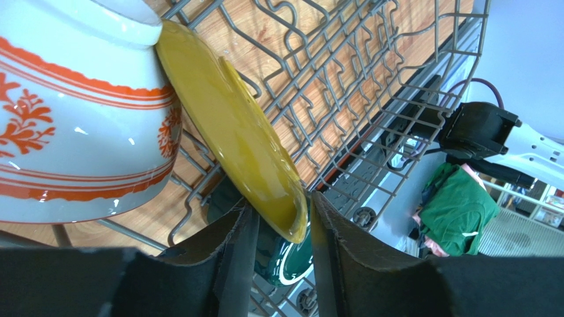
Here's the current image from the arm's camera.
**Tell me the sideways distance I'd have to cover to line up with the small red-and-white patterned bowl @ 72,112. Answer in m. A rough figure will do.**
left 0.06

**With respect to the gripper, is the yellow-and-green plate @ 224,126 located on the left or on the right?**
left

